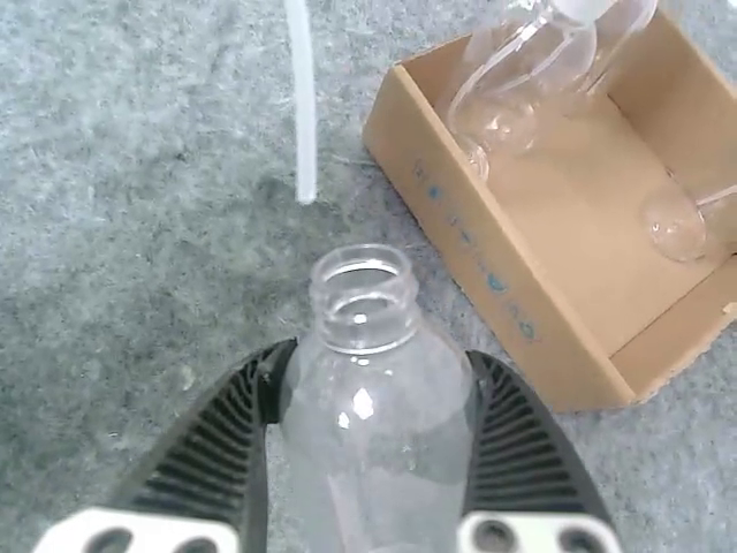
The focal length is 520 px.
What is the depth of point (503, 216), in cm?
19.1
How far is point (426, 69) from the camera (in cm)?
21.9
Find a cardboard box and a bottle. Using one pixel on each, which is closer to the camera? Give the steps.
Cardboard box: at (597, 317), depth ≈ 25.3 cm
Bottle: at (377, 408), depth ≈ 11.0 cm
Comparison: 11.0 < 25.3
Closer to the camera: bottle
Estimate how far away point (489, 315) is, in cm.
22.9
